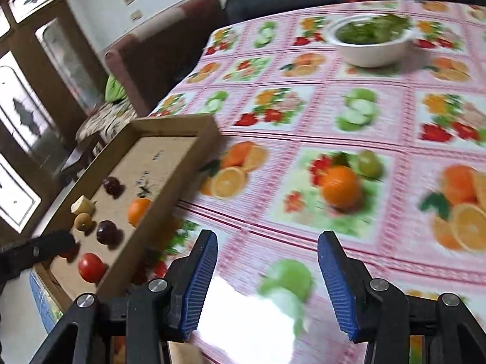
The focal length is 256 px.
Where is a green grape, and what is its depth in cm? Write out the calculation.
Location: (369, 162)
Edge pixels: (370, 150), (370, 179)
Apparent span = 179 - 150 = 29 px
Actual span ~ 2.5 cm
Distance = focal length * actual span / apparent span = 256 * 2.5 / 29 = 22.1 cm
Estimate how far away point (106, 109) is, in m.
2.23
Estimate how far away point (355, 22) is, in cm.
37.3
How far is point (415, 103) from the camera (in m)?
0.27
